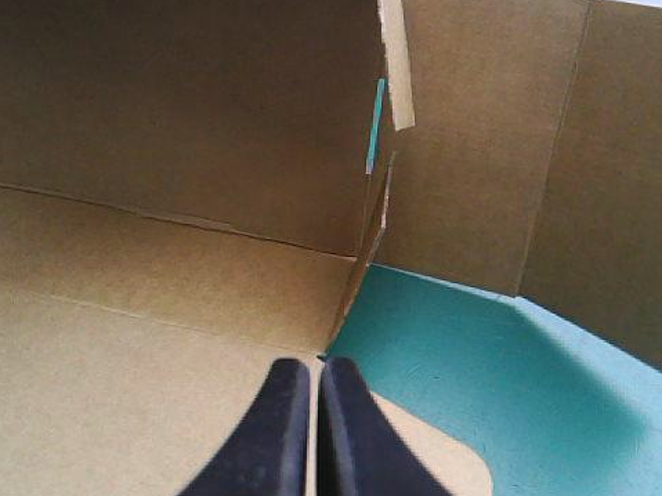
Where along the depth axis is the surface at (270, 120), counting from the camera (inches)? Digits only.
16.0
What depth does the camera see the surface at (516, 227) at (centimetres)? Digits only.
39.5
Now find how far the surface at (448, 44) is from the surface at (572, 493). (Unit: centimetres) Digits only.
22.4
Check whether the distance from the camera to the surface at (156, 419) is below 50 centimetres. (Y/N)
Y.
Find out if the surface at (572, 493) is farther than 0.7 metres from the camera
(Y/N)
N.
